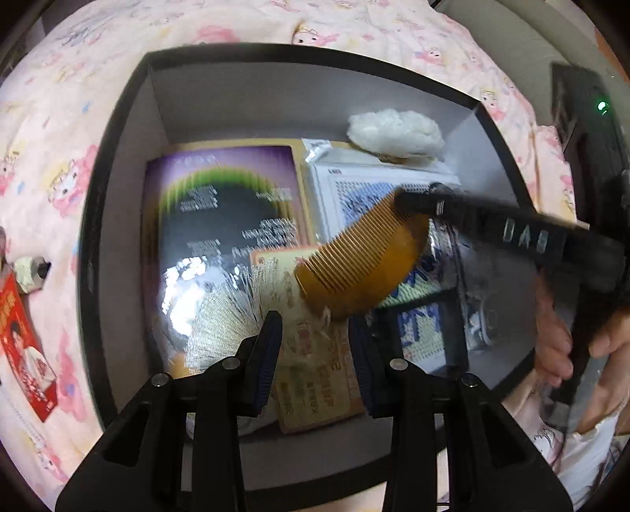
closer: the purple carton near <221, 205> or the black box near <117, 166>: The black box
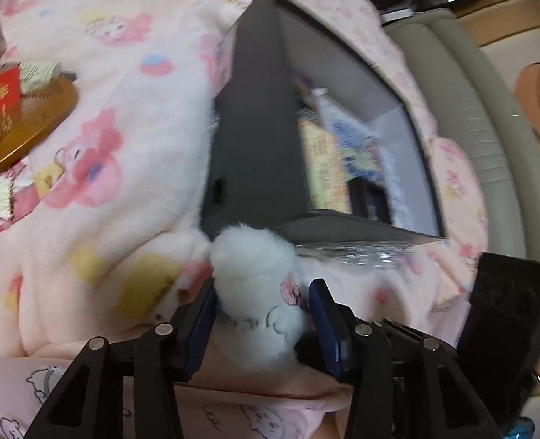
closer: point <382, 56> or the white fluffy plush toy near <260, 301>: The white fluffy plush toy near <260, 301>
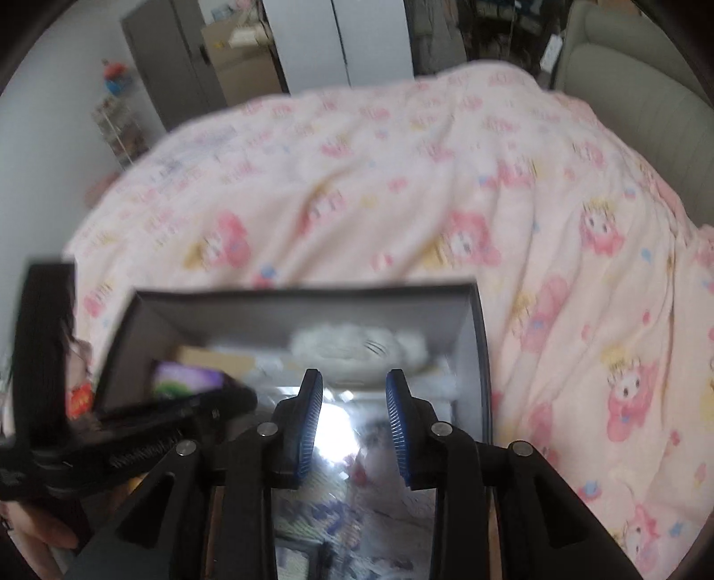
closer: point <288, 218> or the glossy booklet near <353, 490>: The glossy booklet near <353, 490>
